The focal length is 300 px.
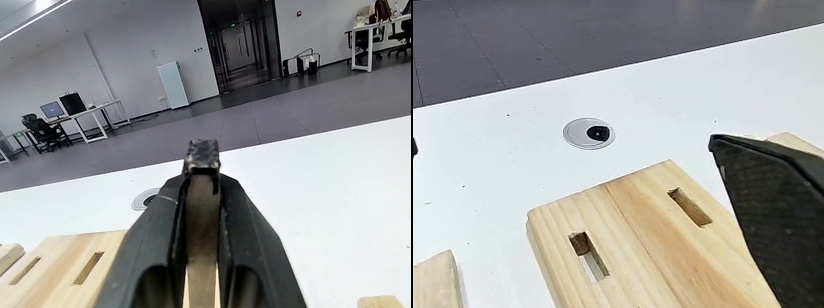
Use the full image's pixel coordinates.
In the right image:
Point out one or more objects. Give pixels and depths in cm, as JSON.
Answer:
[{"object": "board", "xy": [667, 257], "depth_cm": 21.8}]

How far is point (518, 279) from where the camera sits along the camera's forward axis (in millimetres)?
219

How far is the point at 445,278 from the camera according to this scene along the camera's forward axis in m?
0.19

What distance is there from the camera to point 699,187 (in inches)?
10.76

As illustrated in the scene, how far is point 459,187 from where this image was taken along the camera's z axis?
0.28 meters

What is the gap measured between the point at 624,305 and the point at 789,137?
0.31m

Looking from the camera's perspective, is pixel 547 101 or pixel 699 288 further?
pixel 547 101

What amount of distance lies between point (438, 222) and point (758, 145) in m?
0.26

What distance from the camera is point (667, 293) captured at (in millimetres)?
198

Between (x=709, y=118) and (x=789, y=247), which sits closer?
(x=789, y=247)

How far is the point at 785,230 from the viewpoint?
0.233 ft

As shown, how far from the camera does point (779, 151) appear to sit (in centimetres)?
7.5

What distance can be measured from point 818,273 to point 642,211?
0.612 feet

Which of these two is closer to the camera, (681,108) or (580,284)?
(580,284)

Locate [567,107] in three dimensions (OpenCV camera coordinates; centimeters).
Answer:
(-7.1, -6.5, 41.5)

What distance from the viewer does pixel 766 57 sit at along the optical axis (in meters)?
0.61

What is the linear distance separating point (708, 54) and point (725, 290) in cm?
49.8

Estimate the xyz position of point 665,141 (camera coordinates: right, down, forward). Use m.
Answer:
(0.055, -0.016, 0.372)
